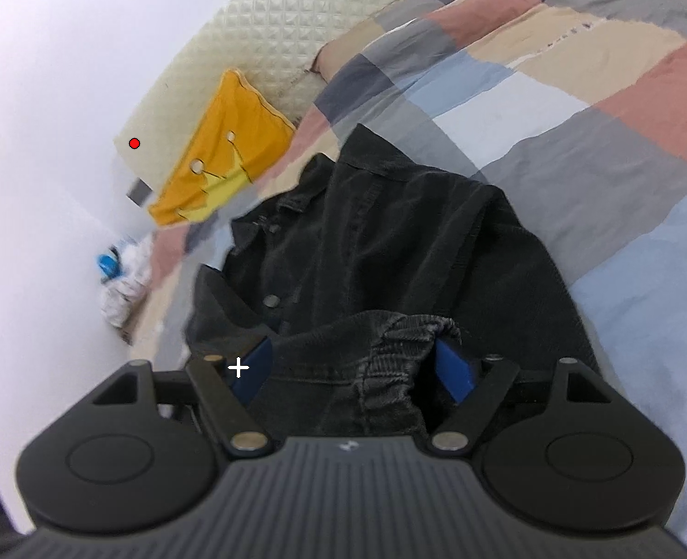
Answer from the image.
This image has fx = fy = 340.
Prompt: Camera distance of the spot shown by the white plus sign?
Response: roughly 0.094 m

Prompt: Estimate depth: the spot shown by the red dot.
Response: roughly 1.080 m

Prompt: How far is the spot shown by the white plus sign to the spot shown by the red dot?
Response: roughly 1.382 m

